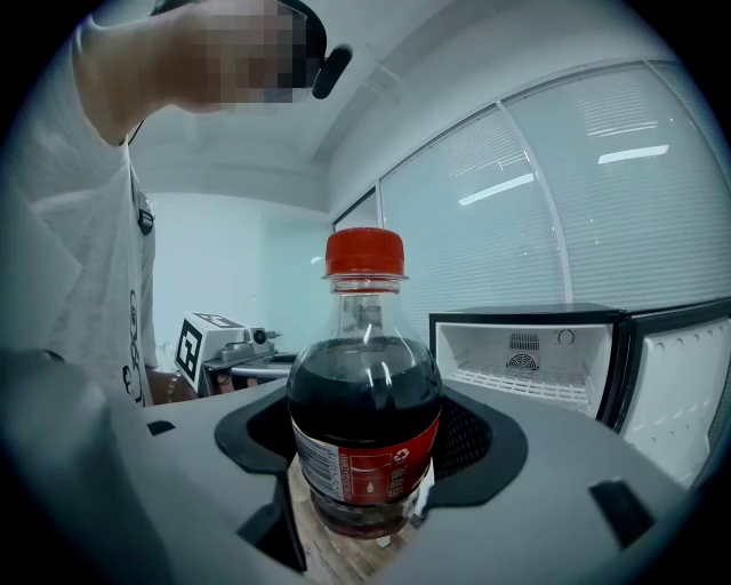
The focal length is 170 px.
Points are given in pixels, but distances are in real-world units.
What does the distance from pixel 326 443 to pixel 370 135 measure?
2.16 metres

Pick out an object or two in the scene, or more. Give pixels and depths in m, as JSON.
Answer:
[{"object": "bottle", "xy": [367, 417], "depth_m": 0.062}]

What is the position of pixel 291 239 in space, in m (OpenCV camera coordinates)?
(-0.871, -0.617, 1.873)

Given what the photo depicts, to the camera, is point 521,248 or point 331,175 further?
point 331,175

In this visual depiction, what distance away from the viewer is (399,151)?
114.7cm

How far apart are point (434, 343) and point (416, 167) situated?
3.983 feet

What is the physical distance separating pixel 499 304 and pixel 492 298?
0.04 metres

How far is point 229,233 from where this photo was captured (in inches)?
60.65

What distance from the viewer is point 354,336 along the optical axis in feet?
0.25

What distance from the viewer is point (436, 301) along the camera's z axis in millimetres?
985

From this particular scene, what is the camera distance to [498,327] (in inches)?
11.69

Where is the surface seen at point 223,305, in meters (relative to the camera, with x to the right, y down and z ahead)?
(-1.456, 0.137, 1.457)

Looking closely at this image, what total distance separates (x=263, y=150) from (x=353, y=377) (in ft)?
9.68

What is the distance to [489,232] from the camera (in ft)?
2.38

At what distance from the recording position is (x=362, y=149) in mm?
1531

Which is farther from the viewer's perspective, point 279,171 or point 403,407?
point 279,171

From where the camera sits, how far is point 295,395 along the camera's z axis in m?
0.07

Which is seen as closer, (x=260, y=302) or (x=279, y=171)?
(x=260, y=302)
